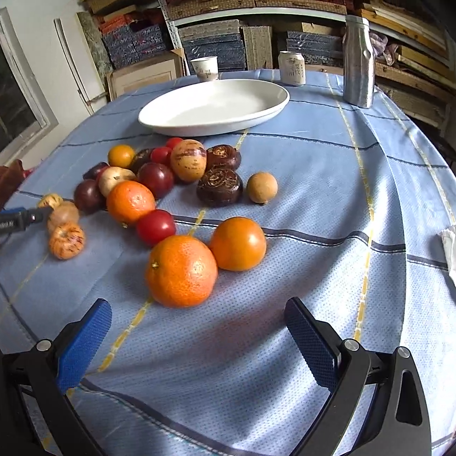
### If you rotated the image a full 360 degrees, which side of the tan fruit located at <263, 184> would the orange located at <181, 273> be on, right or left?
left

### Should the photographer's focus distance for the orange located at <181, 273> be set farther or nearer compared with that for the cup?
nearer

### Which has fewer pixel columns between it and the image's right edge: the orange located at <181, 273> or the tan fruit located at <263, 184>?
the tan fruit

### If this photo were flipped upside down, would the cup appear below the orange located at <181, 273>?
yes

